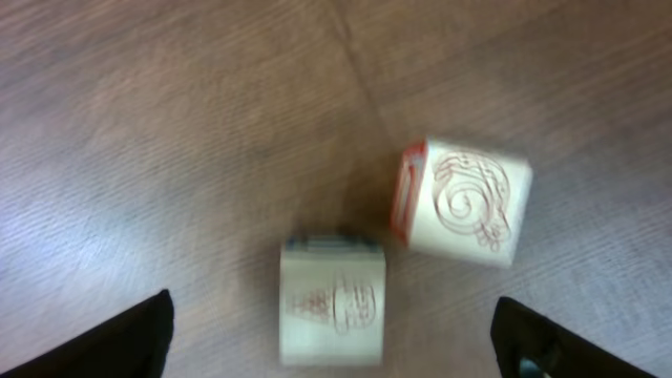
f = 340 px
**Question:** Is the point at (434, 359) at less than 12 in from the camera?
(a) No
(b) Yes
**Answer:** b

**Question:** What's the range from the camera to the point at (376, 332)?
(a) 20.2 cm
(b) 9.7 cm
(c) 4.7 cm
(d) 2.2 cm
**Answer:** b

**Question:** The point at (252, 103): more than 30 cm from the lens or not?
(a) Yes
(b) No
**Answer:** b

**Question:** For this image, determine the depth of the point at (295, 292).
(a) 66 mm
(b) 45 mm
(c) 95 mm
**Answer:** c

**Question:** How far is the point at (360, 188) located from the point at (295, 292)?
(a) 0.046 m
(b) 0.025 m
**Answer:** a

